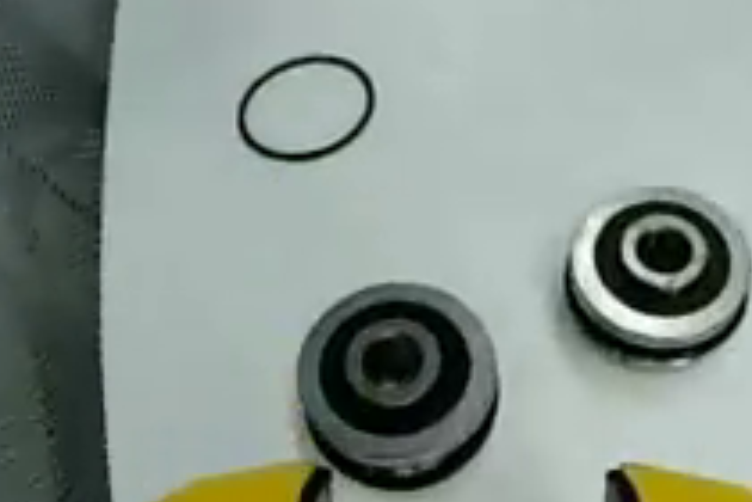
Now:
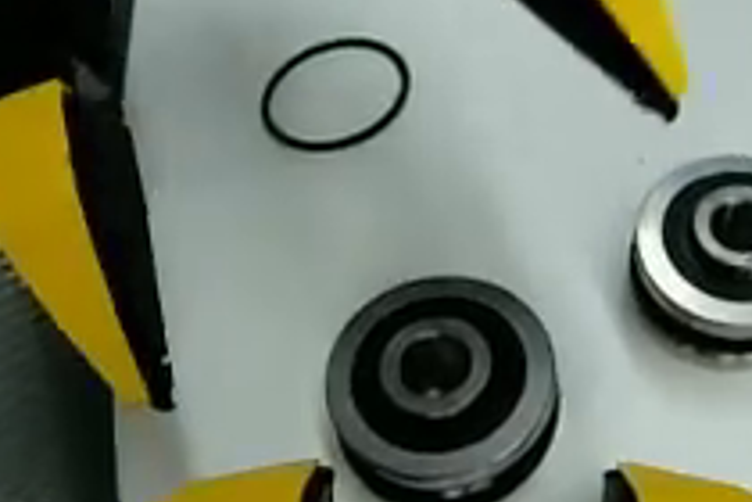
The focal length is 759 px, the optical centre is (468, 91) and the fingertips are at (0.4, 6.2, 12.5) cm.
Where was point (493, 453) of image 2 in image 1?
[442, 437]
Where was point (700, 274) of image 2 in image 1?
[625, 291]
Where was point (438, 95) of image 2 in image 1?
[400, 111]
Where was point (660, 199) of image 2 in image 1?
[594, 222]
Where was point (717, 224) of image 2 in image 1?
[642, 248]
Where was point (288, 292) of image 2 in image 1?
[263, 291]
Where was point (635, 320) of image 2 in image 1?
[569, 328]
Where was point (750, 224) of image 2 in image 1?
[670, 249]
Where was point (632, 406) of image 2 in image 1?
[564, 402]
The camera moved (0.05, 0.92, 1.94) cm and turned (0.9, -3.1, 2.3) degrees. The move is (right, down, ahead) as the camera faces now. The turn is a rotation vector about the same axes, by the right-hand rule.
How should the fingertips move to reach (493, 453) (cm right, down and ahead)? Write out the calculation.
Match in image 1: (442, 437)
Lens distortion: too large to triangulate
Depth ≈ 11.5 cm
Right of the camera ≈ 0.4 cm
Down from the camera ≈ 5.9 cm
From the fingertips = (right, down, depth) − fingertips = (0.4, 5.9, 11.5) − (0.4, 6.2, 12.5) = (0.0, -0.3, -1.0) cm
Between the fingers? yes
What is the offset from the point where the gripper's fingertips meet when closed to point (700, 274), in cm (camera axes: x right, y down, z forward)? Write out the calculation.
Match in image 1: (625, 291)
Lens distortion: too large to triangulate
Depth ≈ 13.4 cm
Right of the camera ≈ 4.3 cm
Down from the camera ≈ 3.4 cm
From the fingertips = (right, down, depth) − fingertips = (4.3, 3.4, 13.4) − (0.4, 6.2, 12.5) = (3.9, -2.8, 0.9) cm
Between the fingers? no
